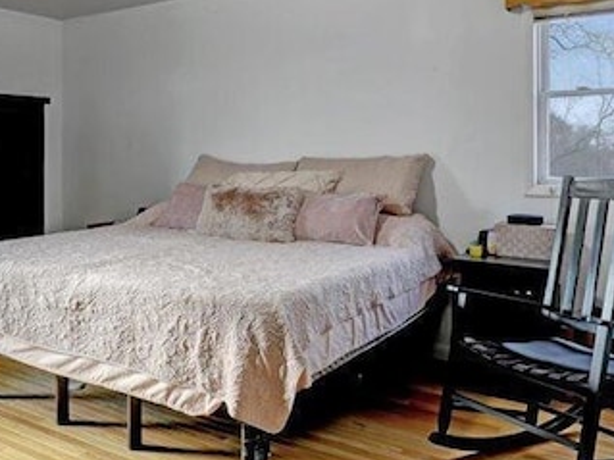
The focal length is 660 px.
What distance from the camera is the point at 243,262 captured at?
3035 millimetres

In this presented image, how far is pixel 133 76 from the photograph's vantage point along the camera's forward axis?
5.23 metres

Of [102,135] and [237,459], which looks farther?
[102,135]

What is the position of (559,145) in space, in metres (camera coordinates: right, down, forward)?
(1.38, -0.48, 3.93)

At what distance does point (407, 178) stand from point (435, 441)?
1.60 meters

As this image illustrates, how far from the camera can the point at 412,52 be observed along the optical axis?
4150 millimetres

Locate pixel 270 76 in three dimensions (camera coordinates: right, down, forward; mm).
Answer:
(-268, -1093, 4630)

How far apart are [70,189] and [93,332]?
3.44 metres

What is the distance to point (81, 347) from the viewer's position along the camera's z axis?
264 cm

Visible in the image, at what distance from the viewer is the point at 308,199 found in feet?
12.8

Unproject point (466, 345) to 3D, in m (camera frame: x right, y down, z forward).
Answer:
(0.62, 0.46, 2.83)

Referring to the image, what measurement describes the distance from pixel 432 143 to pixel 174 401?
2.38 metres

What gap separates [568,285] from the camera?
298cm

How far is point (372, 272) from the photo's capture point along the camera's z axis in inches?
119

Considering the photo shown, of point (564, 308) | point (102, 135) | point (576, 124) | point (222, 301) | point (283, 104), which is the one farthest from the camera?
point (102, 135)

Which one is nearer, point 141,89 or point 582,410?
point 582,410

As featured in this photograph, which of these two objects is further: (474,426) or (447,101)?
(447,101)

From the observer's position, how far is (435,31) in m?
4.07

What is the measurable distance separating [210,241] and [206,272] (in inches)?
37.0

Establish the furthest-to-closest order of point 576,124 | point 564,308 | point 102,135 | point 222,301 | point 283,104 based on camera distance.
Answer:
point 102,135
point 283,104
point 576,124
point 564,308
point 222,301

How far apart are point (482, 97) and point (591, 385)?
6.66 ft

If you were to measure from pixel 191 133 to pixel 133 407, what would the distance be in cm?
274

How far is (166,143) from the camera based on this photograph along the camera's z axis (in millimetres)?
5150
